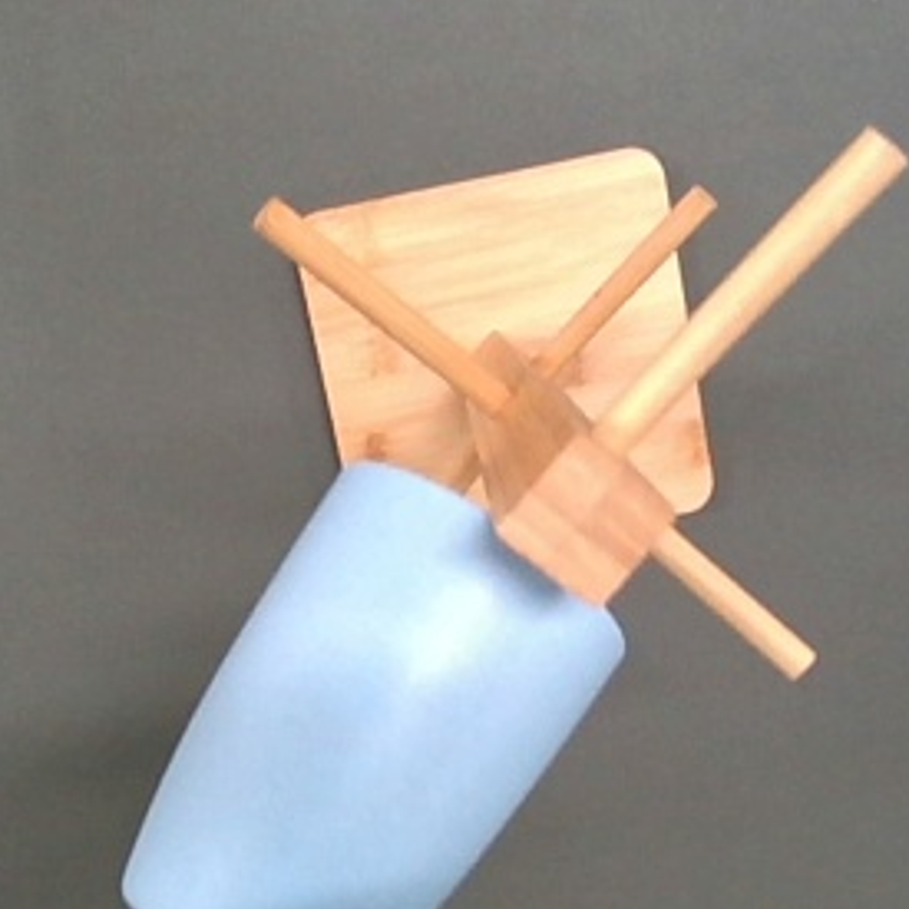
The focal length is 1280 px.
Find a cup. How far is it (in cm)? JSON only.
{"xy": [404, 682], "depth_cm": 25.8}
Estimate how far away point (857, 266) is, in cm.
56.1
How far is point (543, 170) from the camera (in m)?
0.545
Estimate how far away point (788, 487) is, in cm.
58.1
